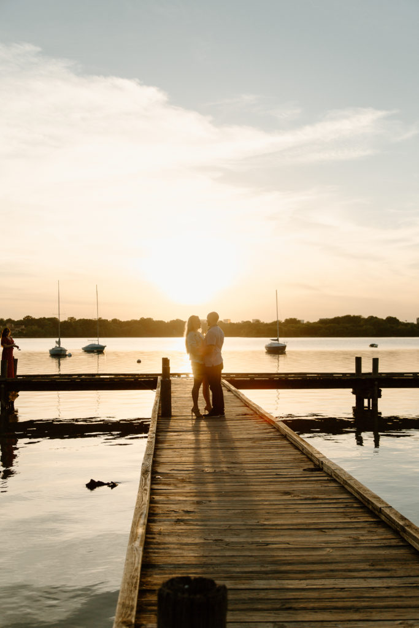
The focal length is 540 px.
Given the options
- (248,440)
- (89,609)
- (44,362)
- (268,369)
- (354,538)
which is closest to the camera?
(354,538)

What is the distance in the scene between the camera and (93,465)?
1599 centimetres

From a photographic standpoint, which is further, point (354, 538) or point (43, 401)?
point (43, 401)

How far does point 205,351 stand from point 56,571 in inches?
187

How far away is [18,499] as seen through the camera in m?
12.4

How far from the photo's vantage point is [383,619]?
3.75m

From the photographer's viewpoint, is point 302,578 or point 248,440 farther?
point 248,440

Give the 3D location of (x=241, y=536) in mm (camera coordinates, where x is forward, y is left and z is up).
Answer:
(5234, -310, -2168)

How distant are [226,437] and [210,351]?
5.92ft

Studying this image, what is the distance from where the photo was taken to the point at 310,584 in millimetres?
4238

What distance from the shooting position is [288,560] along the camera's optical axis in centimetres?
469

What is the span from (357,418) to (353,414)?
4.87 feet

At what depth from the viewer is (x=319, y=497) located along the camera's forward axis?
636 cm

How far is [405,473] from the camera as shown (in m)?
15.1

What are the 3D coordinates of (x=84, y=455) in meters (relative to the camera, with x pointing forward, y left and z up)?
(17.45, 4.04, -4.58)

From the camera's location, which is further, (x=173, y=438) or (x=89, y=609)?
(x=173, y=438)

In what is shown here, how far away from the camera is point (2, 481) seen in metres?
14.2

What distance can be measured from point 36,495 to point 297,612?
10317 millimetres

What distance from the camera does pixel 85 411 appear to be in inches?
1147

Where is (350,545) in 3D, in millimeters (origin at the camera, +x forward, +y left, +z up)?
(4957, -1299, -2132)

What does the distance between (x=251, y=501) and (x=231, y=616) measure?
256 centimetres

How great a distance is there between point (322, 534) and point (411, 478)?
10.6 metres

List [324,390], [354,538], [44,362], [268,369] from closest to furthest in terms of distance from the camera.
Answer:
[354,538] → [324,390] → [268,369] → [44,362]
